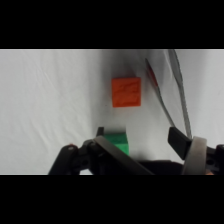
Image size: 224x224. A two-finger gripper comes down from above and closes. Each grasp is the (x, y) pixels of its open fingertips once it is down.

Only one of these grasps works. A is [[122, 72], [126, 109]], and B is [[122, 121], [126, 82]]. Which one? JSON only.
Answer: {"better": "A", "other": "finger_hits_object"}

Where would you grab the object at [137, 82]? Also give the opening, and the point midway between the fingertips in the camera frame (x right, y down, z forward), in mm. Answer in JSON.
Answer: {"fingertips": [[106, 93], [143, 90]], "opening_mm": 79, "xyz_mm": [27, -47, 262]}

